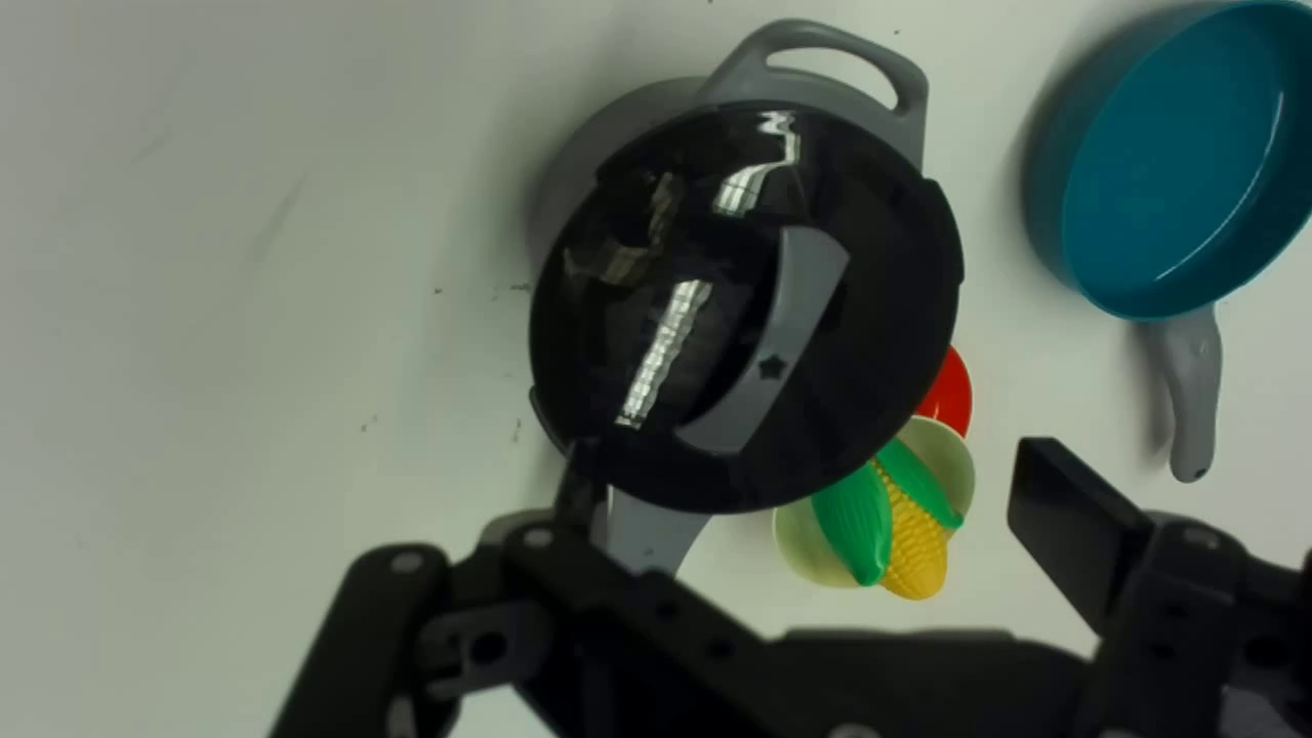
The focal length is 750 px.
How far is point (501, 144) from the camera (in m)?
0.240
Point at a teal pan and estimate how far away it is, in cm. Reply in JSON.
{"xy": [1178, 165], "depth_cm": 29.2}
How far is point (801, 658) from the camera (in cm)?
8.4
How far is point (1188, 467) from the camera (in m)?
0.338
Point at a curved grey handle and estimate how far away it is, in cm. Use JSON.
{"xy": [765, 358], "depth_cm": 17.8}
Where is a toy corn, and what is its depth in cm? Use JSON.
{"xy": [912, 534], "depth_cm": 27.0}
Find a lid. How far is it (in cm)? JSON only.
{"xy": [882, 338], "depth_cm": 19.5}
